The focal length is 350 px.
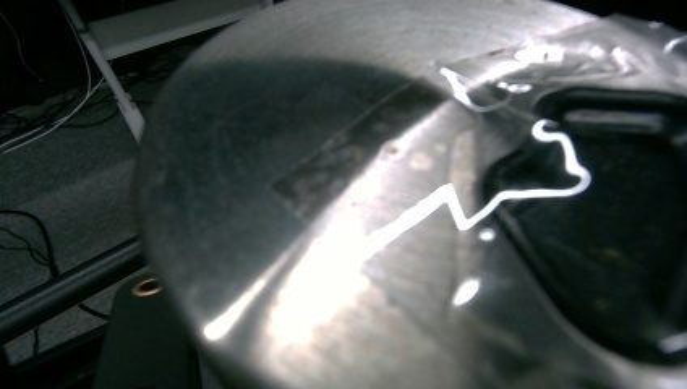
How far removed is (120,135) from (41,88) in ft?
1.544

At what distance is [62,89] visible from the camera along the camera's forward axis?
158.2 centimetres

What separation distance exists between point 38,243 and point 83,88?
2.752 ft

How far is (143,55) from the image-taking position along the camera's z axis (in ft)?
5.632

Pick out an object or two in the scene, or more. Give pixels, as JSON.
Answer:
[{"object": "can", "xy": [341, 203]}]

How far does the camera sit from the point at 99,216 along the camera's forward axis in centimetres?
118.9

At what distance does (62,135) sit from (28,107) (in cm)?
28.0

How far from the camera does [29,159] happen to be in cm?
133.7

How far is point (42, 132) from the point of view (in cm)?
143.5

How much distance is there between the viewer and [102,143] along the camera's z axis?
55.30 inches

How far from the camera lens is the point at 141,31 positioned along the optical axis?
1382mm

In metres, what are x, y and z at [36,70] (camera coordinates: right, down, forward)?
(-1.306, -0.527, 1.489)

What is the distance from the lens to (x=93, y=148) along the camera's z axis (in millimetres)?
1390

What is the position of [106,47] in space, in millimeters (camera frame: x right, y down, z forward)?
(-884, -547, 1304)

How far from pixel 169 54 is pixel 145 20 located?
366 millimetres
